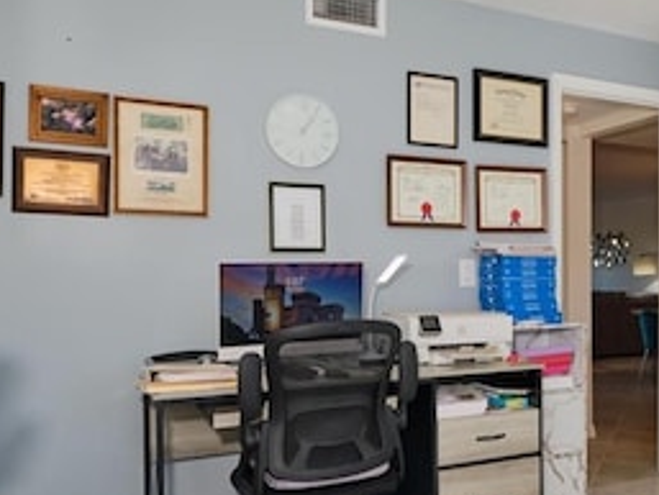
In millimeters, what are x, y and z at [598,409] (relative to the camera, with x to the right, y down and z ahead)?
(2273, 1368, 5480)

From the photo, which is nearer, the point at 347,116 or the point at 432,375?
the point at 432,375

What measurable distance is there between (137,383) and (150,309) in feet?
0.93

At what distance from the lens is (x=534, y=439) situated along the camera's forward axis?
2.69 metres

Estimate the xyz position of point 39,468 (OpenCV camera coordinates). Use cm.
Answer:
(-99, 80, 277)

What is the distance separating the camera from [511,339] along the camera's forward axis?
9.77ft

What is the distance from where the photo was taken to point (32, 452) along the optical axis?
2761 millimetres

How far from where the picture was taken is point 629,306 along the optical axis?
845 centimetres

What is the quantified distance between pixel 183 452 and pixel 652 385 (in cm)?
523

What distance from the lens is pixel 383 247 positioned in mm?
3181

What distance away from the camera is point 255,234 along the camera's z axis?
301 centimetres

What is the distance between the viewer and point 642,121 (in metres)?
4.24

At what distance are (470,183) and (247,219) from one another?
42.1 inches

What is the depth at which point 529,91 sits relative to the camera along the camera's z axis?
11.2 ft

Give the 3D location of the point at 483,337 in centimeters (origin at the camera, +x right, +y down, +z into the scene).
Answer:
(67, 39, 288)

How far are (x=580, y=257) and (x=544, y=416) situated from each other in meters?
2.17

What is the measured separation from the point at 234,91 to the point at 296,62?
293mm

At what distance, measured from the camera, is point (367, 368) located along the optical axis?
2255mm

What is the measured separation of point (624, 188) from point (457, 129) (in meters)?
6.92
